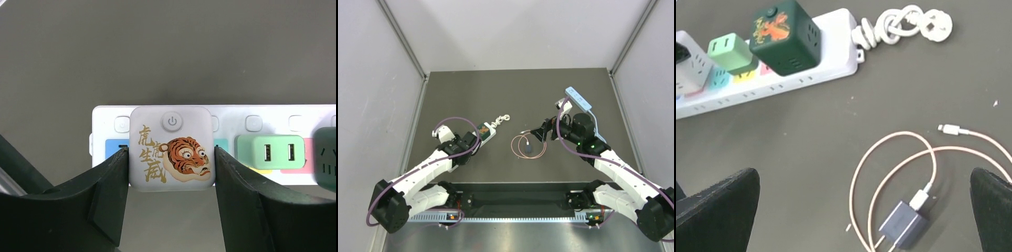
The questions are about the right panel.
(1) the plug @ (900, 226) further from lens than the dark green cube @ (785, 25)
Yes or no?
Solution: No.
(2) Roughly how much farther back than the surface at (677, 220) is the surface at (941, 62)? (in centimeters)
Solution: Approx. 27.8cm.
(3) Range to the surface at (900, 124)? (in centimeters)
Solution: Approx. 36.5cm.
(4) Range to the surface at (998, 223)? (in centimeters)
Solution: Approx. 11.3cm.
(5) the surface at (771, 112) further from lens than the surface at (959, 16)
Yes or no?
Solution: Yes.
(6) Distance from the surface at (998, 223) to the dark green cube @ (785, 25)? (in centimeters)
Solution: Approx. 30.7cm.
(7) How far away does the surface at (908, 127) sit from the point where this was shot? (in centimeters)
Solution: Approx. 35.8cm.
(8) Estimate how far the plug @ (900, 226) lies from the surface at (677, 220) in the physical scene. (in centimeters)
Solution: Approx. 23.2cm.
